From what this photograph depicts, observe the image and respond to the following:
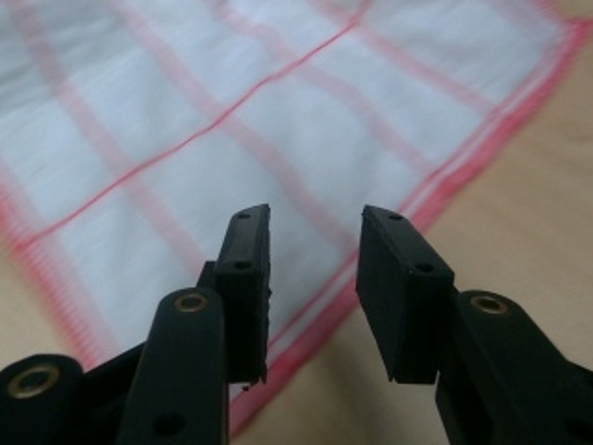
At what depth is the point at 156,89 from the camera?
17.2cm

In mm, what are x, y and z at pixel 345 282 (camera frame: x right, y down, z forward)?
(17, 21, 140)

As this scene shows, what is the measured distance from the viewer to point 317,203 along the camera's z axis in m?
0.153

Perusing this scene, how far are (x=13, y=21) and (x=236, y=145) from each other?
13.2cm

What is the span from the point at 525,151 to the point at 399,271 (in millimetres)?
129

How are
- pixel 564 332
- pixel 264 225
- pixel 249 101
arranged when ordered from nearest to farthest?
1. pixel 264 225
2. pixel 564 332
3. pixel 249 101

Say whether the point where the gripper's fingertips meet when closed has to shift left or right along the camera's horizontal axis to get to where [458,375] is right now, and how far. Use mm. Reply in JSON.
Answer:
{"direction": "right", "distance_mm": 24}

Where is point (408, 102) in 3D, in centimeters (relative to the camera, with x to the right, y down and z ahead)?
(4.9, -5.3, 17.9)

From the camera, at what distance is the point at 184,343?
59 millimetres

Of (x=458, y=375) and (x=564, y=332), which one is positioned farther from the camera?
(x=564, y=332)

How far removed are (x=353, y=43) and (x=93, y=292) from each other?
0.158m

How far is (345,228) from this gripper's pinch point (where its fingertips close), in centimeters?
4.0

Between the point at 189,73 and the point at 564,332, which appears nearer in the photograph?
the point at 564,332

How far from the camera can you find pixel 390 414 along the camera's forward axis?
0.122m

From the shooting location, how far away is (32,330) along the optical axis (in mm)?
124

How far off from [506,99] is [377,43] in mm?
64

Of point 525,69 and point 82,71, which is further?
point 525,69

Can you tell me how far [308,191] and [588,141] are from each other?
12.4 cm

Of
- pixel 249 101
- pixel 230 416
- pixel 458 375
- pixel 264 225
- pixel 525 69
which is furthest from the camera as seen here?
pixel 525 69

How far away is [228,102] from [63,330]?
0.108 metres

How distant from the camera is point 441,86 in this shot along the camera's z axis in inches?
7.31

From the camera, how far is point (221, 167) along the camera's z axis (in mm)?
156

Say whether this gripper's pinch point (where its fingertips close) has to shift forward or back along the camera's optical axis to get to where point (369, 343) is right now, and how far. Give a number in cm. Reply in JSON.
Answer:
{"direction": "forward", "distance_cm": 1.8}

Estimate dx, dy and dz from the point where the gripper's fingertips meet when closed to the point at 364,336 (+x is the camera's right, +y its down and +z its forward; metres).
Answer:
(0.019, 0.031, 0.019)

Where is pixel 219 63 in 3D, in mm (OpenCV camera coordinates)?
(-35, -73, 182)

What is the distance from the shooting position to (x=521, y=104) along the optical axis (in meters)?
0.184

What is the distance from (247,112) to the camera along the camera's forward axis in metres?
0.170
